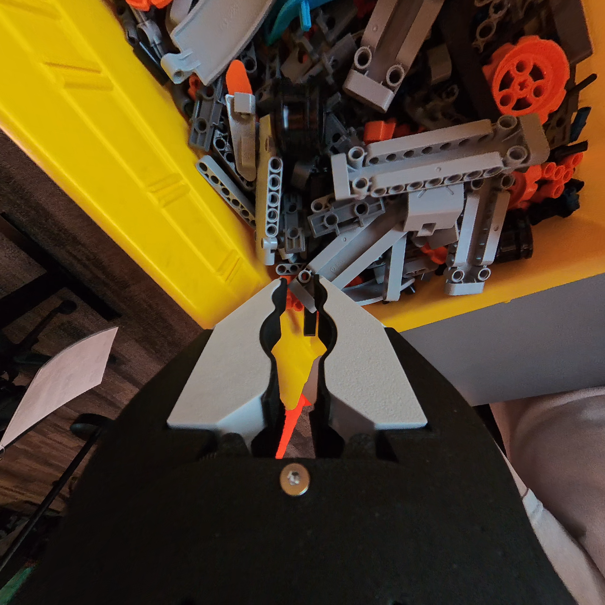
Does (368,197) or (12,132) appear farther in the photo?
(368,197)

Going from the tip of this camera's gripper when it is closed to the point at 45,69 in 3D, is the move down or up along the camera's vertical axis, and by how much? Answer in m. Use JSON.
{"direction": "up", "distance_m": 0.065}

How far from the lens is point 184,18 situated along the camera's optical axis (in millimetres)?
114

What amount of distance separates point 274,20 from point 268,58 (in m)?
0.013

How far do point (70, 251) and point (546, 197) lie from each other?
144.3 centimetres

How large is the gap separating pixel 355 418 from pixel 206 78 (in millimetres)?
163

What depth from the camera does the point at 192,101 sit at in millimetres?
136

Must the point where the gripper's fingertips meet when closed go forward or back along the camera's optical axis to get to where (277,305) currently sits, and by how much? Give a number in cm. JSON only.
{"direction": "back", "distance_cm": 2.8}

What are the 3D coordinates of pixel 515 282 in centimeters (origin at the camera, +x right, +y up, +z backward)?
(12.6, 1.2, -15.0)

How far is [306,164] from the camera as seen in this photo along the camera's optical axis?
0.120 m

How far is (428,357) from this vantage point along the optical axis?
10.45 inches

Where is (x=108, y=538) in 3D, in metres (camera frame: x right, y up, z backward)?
(-0.033, -0.040, -0.043)

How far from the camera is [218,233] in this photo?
0.143m

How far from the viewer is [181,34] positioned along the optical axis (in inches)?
4.62

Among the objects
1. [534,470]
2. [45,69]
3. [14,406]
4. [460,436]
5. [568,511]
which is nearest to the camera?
[460,436]

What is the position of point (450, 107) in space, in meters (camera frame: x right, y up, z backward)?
(0.072, 0.095, -0.123)

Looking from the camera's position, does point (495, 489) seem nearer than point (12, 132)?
Yes

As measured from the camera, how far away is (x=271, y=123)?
111mm

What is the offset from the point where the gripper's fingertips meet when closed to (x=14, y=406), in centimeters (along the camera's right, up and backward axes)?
(-121.9, -45.6, -92.1)

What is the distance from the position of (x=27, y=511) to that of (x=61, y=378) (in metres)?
5.630

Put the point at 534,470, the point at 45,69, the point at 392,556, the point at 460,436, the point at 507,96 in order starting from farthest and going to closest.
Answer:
the point at 534,470 → the point at 507,96 → the point at 45,69 → the point at 460,436 → the point at 392,556

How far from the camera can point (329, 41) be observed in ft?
0.366

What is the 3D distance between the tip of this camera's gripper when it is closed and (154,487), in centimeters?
11.8

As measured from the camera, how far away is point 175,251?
11.4 centimetres

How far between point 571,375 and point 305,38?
36.9cm

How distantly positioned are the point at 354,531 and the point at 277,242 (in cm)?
12.2

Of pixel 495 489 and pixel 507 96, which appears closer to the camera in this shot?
pixel 495 489
